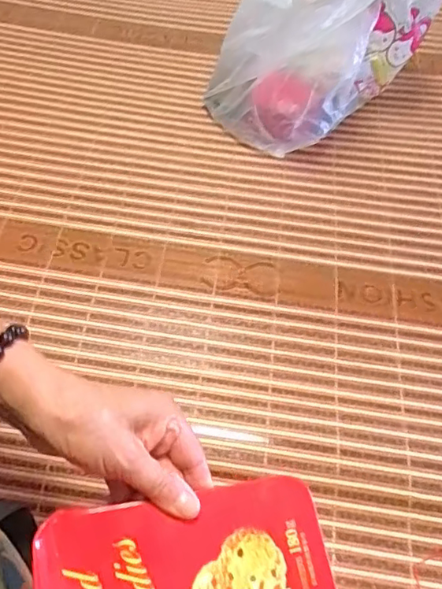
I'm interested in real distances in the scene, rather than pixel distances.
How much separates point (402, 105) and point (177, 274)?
418mm

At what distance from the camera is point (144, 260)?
0.595 meters

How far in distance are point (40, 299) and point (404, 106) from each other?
54.8 cm

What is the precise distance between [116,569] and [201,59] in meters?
0.709

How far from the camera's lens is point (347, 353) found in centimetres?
56.0

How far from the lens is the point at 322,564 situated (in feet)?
1.176

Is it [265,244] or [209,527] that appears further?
[265,244]

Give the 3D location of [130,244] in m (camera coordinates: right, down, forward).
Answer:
(-0.100, -0.056, 0.604)

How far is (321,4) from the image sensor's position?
20.71 inches

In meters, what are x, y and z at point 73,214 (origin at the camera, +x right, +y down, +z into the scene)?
(-0.168, -0.091, 0.619)

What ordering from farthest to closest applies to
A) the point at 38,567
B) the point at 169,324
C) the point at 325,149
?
the point at 325,149, the point at 169,324, the point at 38,567

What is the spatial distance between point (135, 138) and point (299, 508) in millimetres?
528

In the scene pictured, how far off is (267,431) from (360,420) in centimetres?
8.6

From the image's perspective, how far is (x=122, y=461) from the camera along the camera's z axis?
332 millimetres

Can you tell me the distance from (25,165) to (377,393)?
1.550 ft

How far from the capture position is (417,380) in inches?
21.60

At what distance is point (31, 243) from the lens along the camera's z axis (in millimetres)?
590

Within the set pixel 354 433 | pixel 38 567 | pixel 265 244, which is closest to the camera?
pixel 38 567

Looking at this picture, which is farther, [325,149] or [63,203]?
[325,149]

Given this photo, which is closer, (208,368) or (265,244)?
(208,368)

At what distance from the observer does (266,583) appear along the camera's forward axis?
0.348 metres

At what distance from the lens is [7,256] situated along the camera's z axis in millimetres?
579

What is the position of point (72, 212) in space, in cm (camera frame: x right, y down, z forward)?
(-17.0, -9.4, 62.1)
